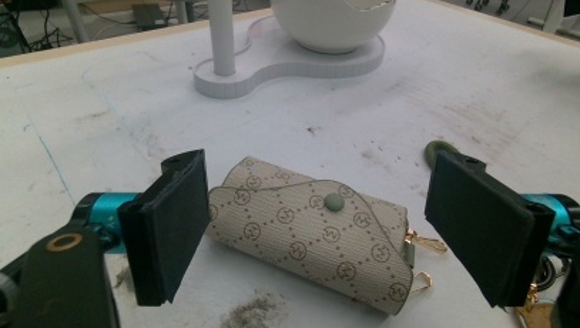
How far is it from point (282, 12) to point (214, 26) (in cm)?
8.6

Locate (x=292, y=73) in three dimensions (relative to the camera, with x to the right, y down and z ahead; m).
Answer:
(0.003, -0.095, 0.327)

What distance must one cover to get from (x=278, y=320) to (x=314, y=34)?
0.268 metres

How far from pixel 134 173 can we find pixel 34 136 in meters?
0.091

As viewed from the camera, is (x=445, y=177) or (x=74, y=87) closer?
(x=445, y=177)

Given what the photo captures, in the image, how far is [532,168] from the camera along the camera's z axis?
246mm

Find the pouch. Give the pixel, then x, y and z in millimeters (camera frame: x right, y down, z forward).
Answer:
(312,233), at (11, 34, 151)

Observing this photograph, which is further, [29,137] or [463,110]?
[463,110]

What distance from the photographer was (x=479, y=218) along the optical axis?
0.081 meters

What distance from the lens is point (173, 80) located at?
0.303 metres

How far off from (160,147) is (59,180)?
0.215ft

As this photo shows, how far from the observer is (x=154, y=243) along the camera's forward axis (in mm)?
70

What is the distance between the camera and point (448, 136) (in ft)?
0.886

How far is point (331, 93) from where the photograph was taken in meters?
0.308

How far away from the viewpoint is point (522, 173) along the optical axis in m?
0.241

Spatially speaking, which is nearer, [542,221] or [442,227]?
[542,221]

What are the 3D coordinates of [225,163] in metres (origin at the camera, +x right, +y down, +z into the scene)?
(-0.046, -0.001, 0.224)

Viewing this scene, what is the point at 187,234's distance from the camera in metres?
0.088
